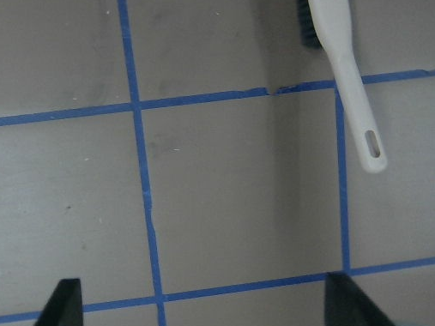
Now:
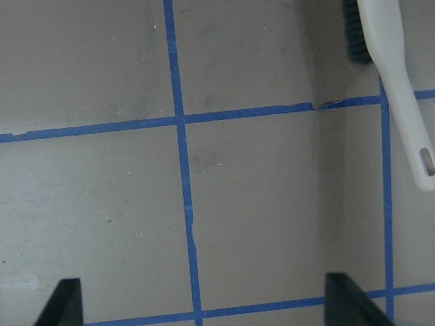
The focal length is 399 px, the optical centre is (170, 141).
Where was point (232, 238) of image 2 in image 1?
[191, 222]
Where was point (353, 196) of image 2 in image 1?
[308, 179]
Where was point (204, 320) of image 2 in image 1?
[165, 304]
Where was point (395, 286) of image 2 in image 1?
[351, 266]
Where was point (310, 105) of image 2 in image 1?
[264, 89]
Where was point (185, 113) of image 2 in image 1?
[141, 99]
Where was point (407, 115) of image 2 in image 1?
[354, 97]
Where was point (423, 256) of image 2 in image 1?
[378, 236]
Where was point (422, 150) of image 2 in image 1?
[368, 132]
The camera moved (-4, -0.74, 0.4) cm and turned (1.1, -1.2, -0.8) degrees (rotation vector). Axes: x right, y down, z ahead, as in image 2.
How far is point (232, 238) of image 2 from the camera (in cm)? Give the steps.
In image 1: (191, 222)
Lens distortion: small
Without the rotation = (191, 222) rotated by (-1.1, 1.2, 0.8) degrees = (198, 230)
Shift in x = 198 − 232 = -34 px
Pixels from centre = 198 − 170 = 28 px
Depth = (focal length × move right − pixels from centre × move ahead) ÷ shift = (399 × (-4) − 28 × 0.4) ÷ (-34) = (-1596 − 11.2) ÷ (-34) = -1607.2 ÷ (-34) = 47.3 cm
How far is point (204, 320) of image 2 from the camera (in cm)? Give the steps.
In image 1: (165, 304)
Lens distortion: small
Without the rotation = (165, 304) rotated by (-1.1, 1.2, 0.8) degrees = (171, 313)
Shift in x = 171 − 204 = -33 px
Pixels from centre = 171 − 170 = 1 px
Depth = (focal length × move right − pixels from centre × move ahead) ÷ shift = (399 × (-4) − 1 × 0.4) ÷ (-33) = (-1596 − 0.4) ÷ (-33) = -1596.4 ÷ (-33) = 48.4 cm
